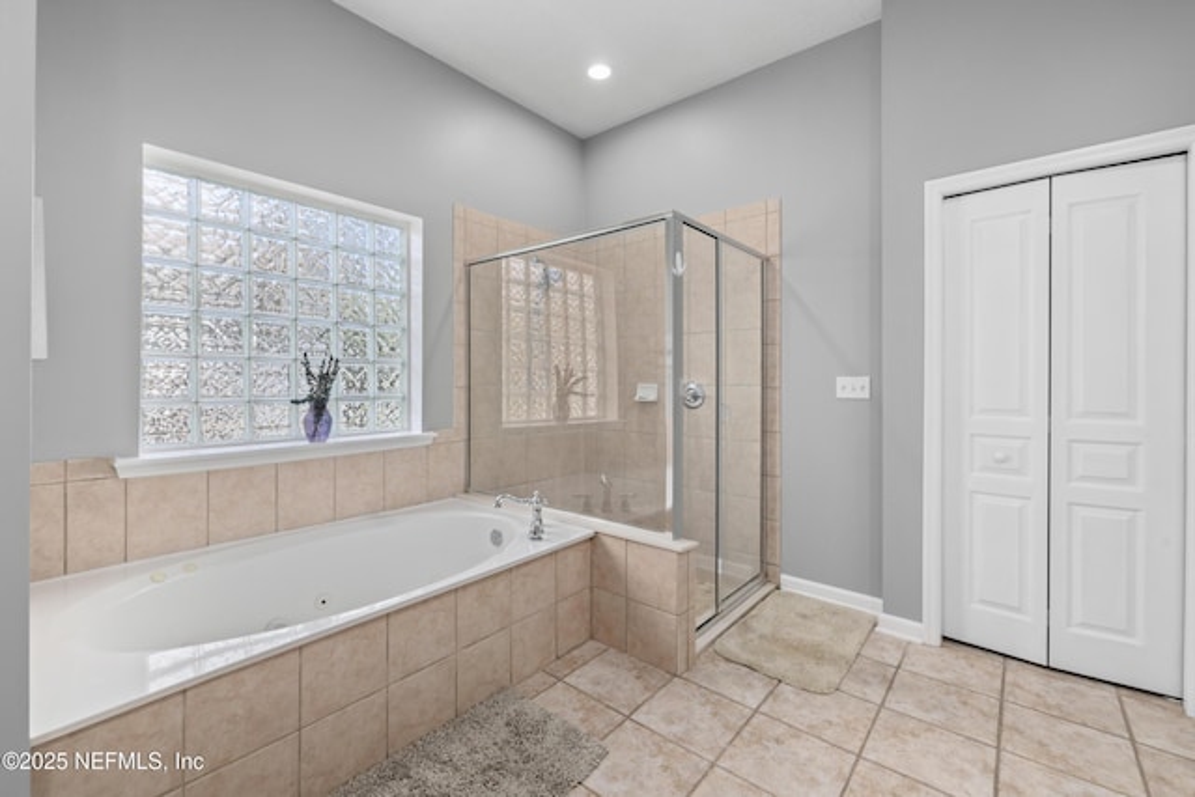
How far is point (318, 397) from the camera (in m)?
2.33
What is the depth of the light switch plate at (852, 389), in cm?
258.0
